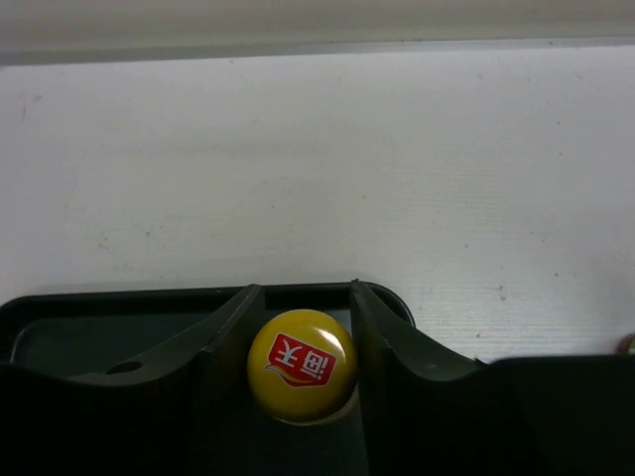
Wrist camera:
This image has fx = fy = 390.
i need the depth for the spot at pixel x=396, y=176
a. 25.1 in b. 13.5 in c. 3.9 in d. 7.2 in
b
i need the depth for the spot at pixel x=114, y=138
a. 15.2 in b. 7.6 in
a
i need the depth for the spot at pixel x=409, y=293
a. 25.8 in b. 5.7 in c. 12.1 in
c
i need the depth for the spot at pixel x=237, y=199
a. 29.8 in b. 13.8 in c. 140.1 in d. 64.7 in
b
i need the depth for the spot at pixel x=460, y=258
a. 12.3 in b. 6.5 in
a
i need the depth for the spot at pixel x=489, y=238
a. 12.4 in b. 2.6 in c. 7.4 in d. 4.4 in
a
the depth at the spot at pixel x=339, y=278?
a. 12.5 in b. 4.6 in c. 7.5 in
a
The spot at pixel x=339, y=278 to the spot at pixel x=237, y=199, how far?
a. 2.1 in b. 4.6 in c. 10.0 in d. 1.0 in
b
